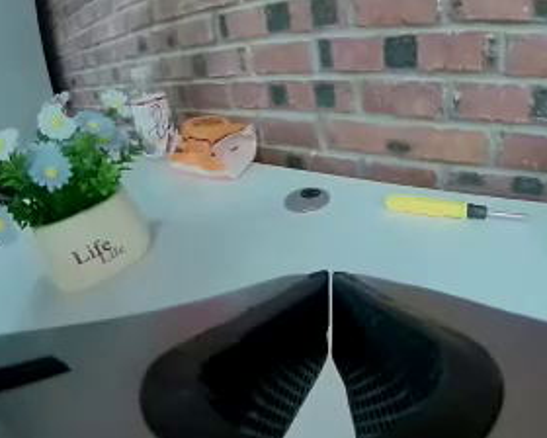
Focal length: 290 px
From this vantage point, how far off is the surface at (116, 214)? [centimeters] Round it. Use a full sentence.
In this image, the depth of the surface at (116, 214) is roughly 30 cm.
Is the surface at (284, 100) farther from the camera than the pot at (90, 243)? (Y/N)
Y.
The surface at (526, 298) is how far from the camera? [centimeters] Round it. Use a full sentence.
Measured from the camera, the surface at (526, 298) is 19 cm away.
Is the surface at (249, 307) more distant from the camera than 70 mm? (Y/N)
Y.
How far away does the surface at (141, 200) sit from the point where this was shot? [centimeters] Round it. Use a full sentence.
The surface at (141, 200) lies at roughly 45 cm from the camera.
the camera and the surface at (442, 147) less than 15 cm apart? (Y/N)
N.
